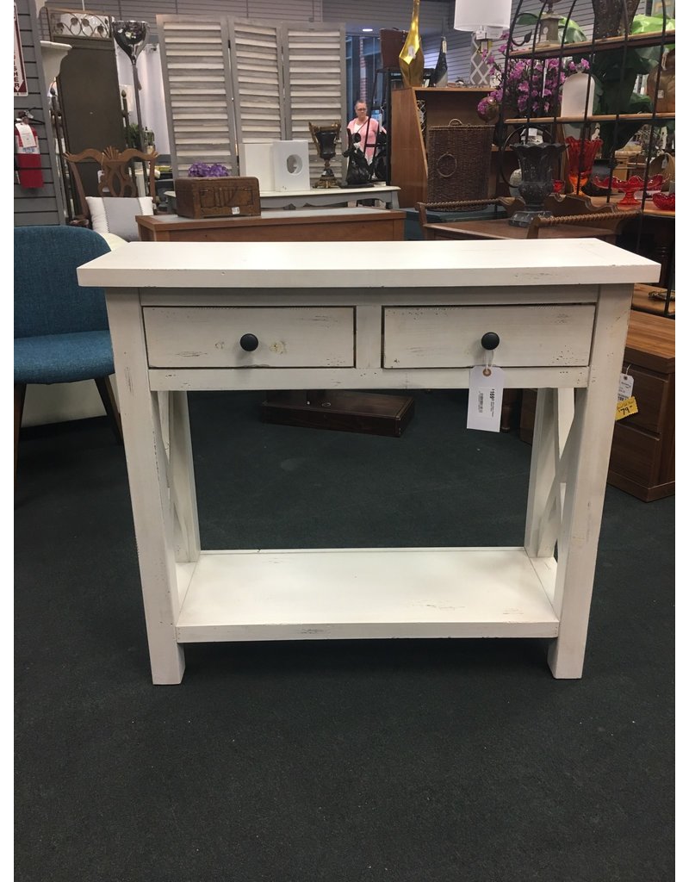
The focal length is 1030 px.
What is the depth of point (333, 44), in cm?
516.7
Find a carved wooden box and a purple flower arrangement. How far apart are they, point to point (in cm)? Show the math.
Carved wooden box: pixel (217, 196), depth ≈ 379.8 cm
Purple flower arrangement: pixel (528, 84), depth ≈ 427.6 cm
Gap across the image ≈ 136.4 cm
Depth gap = 427.6 − 379.8 = 47.8 cm
Distance = √(gap across the image² + depth gap²) = √(136.4² + 47.8²) = 144.5 cm
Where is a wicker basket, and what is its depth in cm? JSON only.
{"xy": [458, 161], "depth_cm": 423.2}
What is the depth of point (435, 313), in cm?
240.9
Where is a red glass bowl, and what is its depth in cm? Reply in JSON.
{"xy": [629, 186], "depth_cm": 407.1}
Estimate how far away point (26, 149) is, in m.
4.06
